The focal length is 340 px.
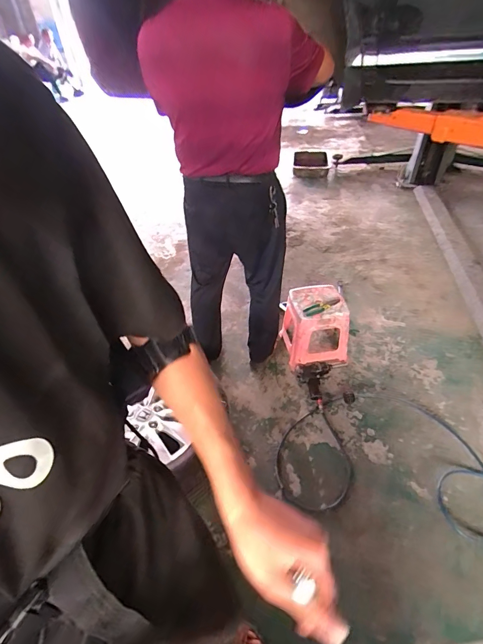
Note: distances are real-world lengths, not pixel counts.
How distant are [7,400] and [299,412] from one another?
1392 millimetres

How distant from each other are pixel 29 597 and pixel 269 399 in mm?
1323

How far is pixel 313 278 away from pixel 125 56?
146.2 cm

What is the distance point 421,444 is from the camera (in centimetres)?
136.3

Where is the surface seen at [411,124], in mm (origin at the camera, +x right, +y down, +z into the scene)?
(592, -688, 1200)

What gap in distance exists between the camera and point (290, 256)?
228.7 centimetres

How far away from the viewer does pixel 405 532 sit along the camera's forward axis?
1159 mm

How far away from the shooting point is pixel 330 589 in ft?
0.932

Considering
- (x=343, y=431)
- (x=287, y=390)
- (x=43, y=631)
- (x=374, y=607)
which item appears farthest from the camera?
(x=287, y=390)

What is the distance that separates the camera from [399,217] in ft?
8.425

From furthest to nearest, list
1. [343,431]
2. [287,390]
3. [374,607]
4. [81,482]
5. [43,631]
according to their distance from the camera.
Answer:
[287,390]
[343,431]
[374,607]
[43,631]
[81,482]

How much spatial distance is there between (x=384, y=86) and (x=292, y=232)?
1372 mm

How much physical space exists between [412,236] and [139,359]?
96.83 inches

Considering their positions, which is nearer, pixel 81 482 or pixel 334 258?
pixel 81 482

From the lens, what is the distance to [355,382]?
160.3cm

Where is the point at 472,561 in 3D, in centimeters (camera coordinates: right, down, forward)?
(72.0, 74.8, 107.6)

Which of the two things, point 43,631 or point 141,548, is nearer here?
point 43,631

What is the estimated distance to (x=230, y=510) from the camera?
1.046ft

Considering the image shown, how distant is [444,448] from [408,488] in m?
0.247

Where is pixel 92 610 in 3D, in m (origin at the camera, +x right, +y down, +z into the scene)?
(-0.122, 0.235, 0.281)

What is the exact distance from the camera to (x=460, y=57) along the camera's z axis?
1026 mm

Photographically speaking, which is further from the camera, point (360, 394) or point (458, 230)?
point (458, 230)

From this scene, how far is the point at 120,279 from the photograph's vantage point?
279mm
